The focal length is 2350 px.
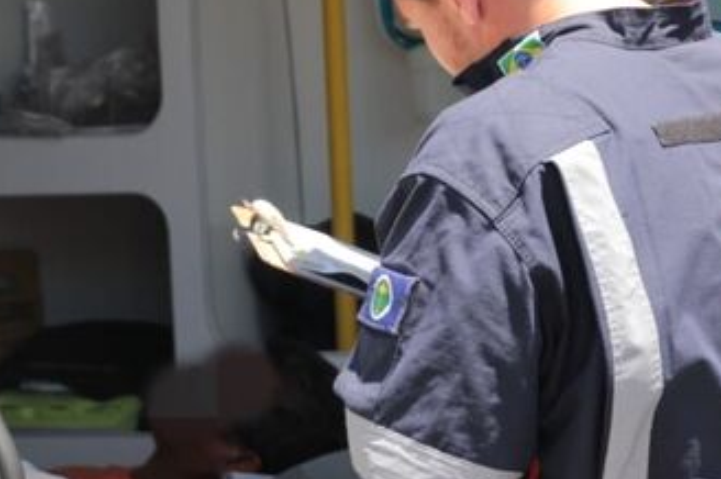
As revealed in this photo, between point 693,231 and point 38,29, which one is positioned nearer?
point 693,231

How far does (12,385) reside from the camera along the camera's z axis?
424 cm

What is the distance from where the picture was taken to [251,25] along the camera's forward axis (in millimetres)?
4210

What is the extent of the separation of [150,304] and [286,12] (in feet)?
2.13

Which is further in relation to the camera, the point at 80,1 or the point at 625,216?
the point at 80,1

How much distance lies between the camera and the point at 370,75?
432 cm

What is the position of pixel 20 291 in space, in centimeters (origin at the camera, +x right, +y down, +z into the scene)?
(-65, 10, 458)

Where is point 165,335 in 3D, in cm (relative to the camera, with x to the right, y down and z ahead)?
(-35, 17, 431)

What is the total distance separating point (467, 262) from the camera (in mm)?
1917

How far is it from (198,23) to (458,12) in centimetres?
197

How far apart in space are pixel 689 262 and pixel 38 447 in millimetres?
2272

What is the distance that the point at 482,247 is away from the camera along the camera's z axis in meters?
1.92

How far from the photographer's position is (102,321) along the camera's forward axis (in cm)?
440

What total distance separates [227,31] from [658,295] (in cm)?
230

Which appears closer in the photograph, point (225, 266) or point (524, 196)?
point (524, 196)

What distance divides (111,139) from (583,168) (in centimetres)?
223

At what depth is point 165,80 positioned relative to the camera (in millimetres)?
4049

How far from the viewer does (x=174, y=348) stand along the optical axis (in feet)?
13.6

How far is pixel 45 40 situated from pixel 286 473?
1205mm

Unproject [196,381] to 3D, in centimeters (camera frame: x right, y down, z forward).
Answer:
(-28, 24, 403)

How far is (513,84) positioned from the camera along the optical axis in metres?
2.00
